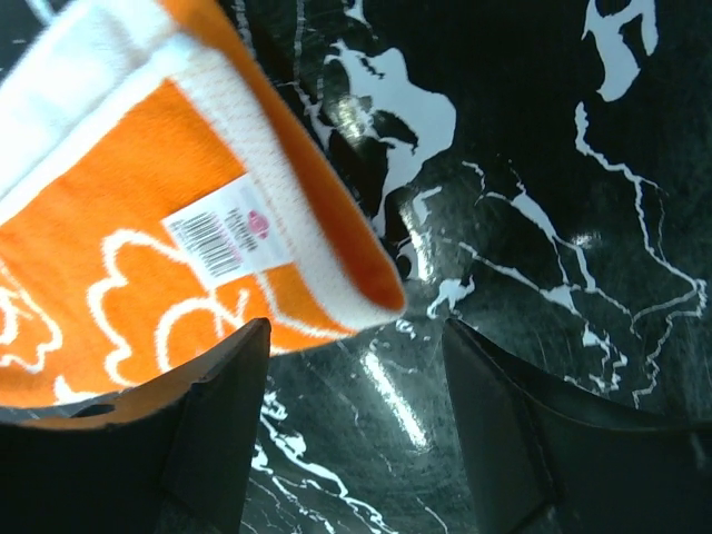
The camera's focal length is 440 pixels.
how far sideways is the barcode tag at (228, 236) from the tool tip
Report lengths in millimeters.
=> About 43 mm left.
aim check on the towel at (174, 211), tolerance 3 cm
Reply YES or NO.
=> NO
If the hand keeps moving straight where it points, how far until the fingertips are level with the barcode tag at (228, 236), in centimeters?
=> Roughly 2.4 cm.
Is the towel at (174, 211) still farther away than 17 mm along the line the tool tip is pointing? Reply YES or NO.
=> YES
